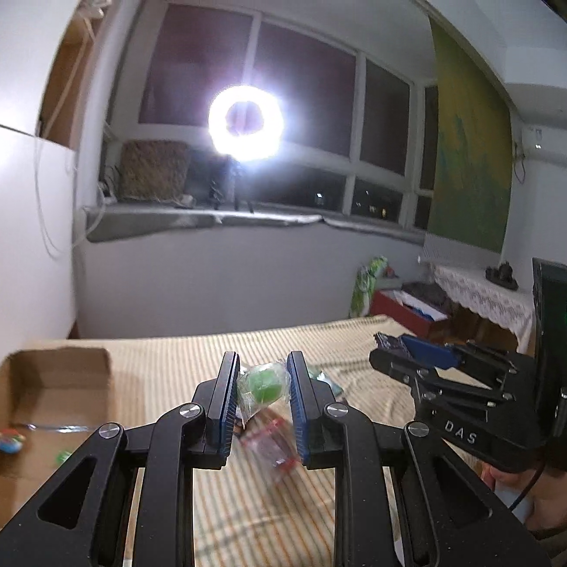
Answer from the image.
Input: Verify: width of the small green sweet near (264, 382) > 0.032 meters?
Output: no
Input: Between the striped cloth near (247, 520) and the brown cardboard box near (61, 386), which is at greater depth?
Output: the brown cardboard box
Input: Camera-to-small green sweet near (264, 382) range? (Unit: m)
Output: 0.115 meters
